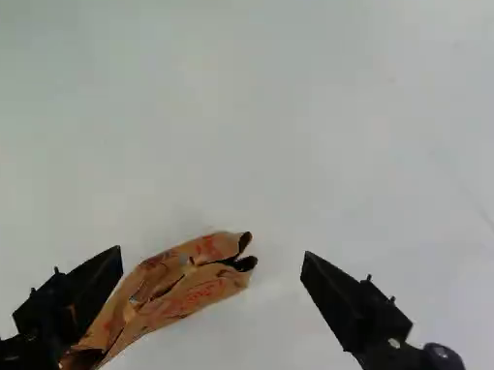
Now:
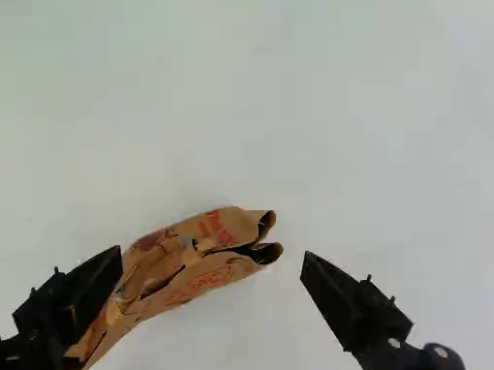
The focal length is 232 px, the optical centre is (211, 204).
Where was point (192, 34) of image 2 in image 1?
[188, 91]
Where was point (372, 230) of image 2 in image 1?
[344, 249]
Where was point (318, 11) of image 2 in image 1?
[289, 72]
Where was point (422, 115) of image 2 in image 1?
[380, 153]
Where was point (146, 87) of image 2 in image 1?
[150, 133]
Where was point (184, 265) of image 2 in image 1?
[184, 274]
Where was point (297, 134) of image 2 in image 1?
[276, 170]
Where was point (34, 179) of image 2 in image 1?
[52, 210]
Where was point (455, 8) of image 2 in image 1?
[403, 64]
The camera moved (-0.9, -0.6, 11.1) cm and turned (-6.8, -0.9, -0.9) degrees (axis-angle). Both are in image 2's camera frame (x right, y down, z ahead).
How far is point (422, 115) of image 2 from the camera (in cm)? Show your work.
Same point in image 1: (380, 153)
Lens distortion: too large to triangulate
Estimated depth: about 65.9 cm
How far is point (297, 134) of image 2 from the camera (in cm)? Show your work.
Same point in image 1: (276, 170)
Lens distortion: small
Corrected for the turn = (276, 170) rotated by (6.8, 0.9, 0.9) degrees = (282, 142)
Parallax in x = 282 - 297 = -15 px
Pixels from centre = 282 - 211 = 71 px
Depth = (focal length * move right - pixels from centre * move ahead) / parallax = (232 * (-0.9) - 71 * 11.1) / (-15) = (-208.8 - 788.1) / (-15) = -996.9 / (-15) = 66.5 cm
